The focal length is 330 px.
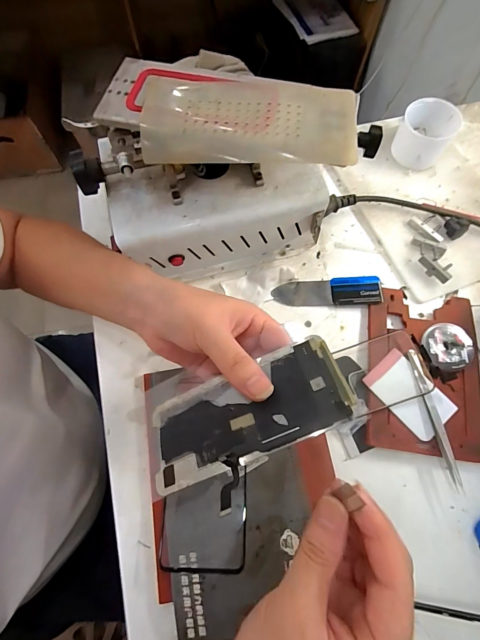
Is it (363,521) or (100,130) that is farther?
(100,130)

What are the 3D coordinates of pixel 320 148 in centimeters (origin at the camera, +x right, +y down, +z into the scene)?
(6.1, -13.0, 25.2)

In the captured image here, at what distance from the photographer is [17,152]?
4.114 ft

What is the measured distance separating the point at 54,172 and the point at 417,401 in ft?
5.01

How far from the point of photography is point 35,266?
0.34 metres

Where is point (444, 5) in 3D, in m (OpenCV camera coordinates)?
(0.394, -0.605, 0.638)

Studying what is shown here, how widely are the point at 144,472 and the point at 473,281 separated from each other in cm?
41.1

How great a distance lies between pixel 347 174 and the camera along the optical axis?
1.399 feet

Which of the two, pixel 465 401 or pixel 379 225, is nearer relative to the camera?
pixel 465 401

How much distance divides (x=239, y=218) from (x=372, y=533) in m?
0.27

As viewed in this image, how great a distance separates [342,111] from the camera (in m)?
0.26

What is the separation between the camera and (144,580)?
0.29 m

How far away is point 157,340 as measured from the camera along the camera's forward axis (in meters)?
0.26

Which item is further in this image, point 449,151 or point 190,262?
point 449,151

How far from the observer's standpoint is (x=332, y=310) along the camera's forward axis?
0.37 metres

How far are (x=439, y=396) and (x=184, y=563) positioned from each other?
0.909ft

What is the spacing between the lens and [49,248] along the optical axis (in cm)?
32.2

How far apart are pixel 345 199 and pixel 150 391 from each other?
12.06 inches

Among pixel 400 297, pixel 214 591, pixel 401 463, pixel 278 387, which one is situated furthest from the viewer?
pixel 400 297

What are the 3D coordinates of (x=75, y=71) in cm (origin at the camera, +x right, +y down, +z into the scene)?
(-70.0, -106.2, 141.5)

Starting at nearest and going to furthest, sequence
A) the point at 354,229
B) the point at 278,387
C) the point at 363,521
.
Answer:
the point at 363,521, the point at 278,387, the point at 354,229

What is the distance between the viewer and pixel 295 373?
0.22 metres
